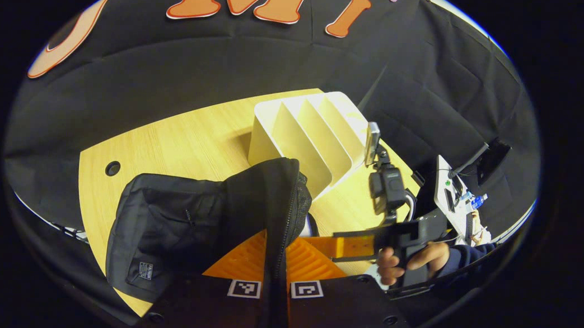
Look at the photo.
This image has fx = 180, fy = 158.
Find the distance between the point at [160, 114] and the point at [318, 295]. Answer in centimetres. They're about 66.0 centimetres apart.
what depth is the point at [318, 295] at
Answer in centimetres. The camera is 5.8 centimetres from the point at [318, 295].
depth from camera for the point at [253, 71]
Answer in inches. About 21.4 inches from the camera.
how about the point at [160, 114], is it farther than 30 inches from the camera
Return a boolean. False
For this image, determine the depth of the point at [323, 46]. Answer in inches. About 21.7 inches from the camera.
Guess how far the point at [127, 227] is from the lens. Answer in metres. Roughly 0.206 metres from the viewpoint.
